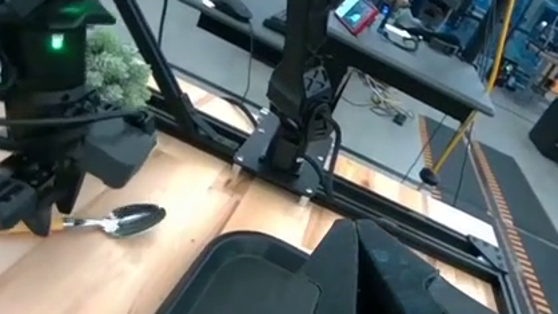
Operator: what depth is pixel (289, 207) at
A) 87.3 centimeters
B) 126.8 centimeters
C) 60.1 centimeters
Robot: C) 60.1 centimeters
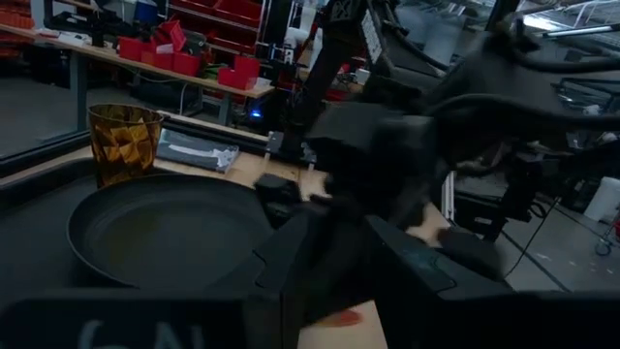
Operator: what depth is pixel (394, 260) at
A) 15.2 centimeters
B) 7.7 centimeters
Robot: B) 7.7 centimeters
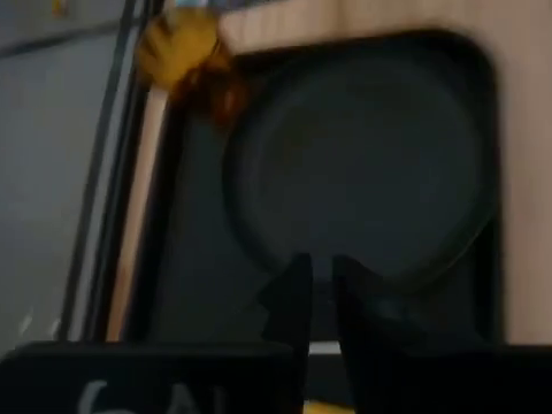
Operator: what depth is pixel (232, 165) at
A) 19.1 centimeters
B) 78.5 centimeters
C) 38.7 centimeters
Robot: C) 38.7 centimeters
